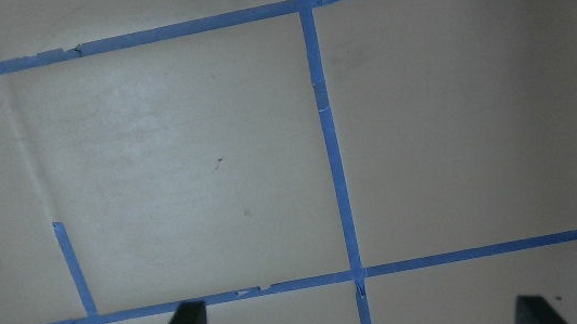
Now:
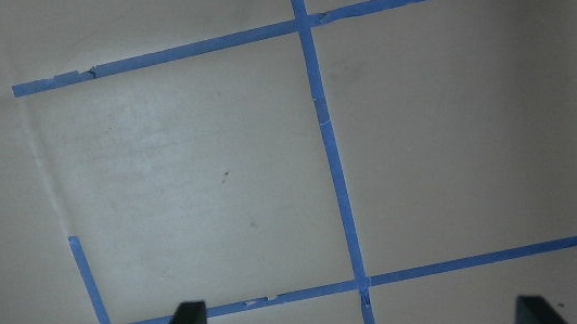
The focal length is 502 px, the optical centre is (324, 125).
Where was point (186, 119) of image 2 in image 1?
[177, 102]
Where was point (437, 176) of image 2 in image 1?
[439, 166]
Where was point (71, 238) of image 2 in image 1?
[55, 224]
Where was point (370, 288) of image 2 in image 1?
[366, 279]
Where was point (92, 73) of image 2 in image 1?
[78, 51]
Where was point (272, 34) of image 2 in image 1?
[271, 14]
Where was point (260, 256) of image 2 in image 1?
[254, 245]
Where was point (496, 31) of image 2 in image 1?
[506, 17]
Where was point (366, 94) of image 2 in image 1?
[368, 80]
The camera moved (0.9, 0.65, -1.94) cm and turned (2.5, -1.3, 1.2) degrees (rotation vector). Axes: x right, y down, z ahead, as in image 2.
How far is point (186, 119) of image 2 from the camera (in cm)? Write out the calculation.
Same point in image 1: (177, 102)
Lens distortion: small
With the camera's turn undone = (177, 102) rotated by (-2.5, 1.3, -1.2) degrees = (189, 127)
Disparity in y = 127 − 119 = 8 px, too small to triangulate
Depth by eye ≈ 42.4 cm
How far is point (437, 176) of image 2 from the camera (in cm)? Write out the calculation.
Same point in image 1: (439, 166)
Lens distortion: small
With the camera's turn undone = (439, 166) rotated by (-2.5, 1.3, -1.2) degrees = (453, 186)
Disparity in x = 453 − 437 = 16 px
Pixels from centre = 453 − 324 = 129 px
Depth = (focal length × move right − pixels from centre × move ahead) ÷ disparity = (502 × 0.9 − 129 × (-1.94)) ÷ 16 = (451.8 − (-250.26)) ÷ 16 = 702.06 ÷ 16 = 43.9 cm
